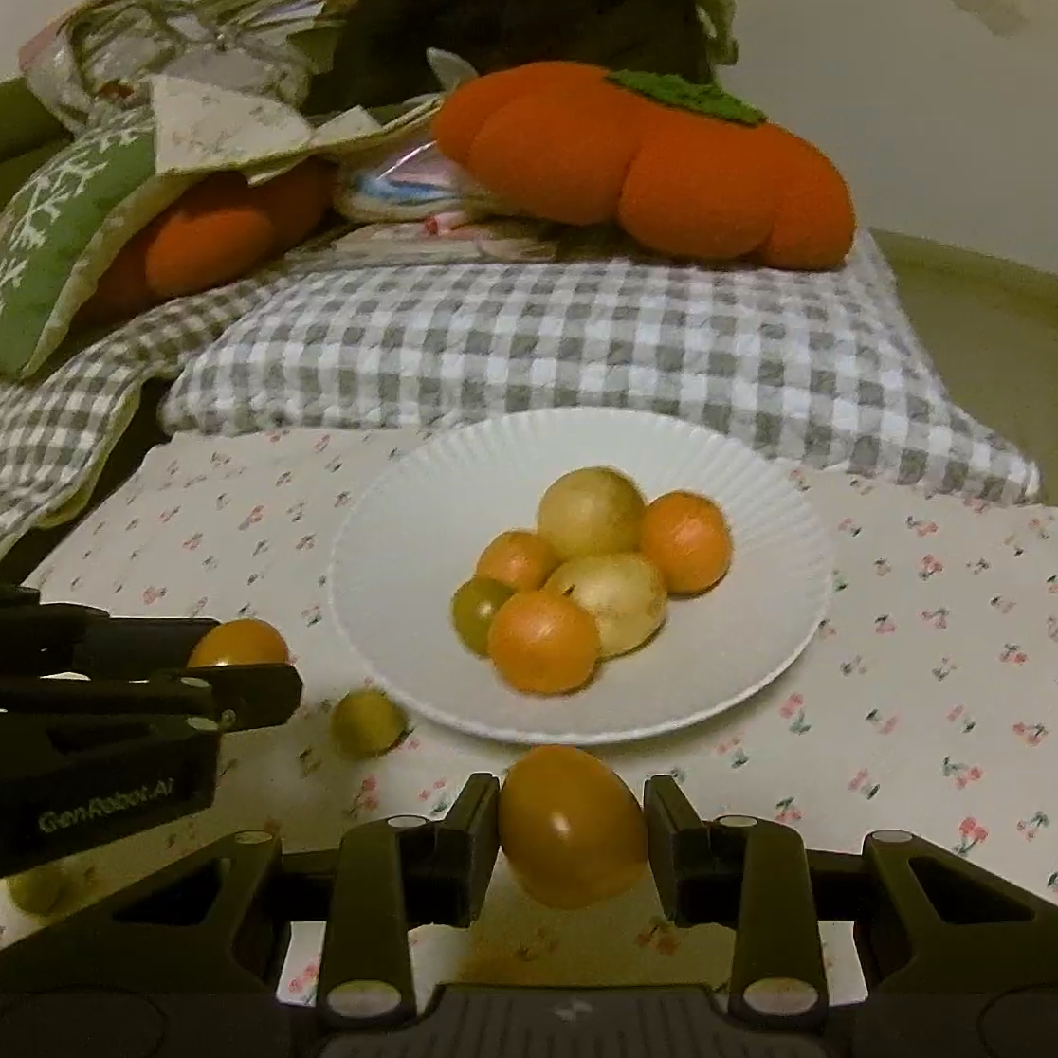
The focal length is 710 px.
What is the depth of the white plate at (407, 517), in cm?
29.5
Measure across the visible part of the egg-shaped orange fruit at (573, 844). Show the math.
True size ≈ 3.3 cm
Opposite edges: (573, 748), (573, 910)
Apparent size = 910 - 748 = 162 px
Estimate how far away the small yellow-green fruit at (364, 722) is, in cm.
28.0
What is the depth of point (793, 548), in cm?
29.6
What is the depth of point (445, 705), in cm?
24.0
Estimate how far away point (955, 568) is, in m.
0.34
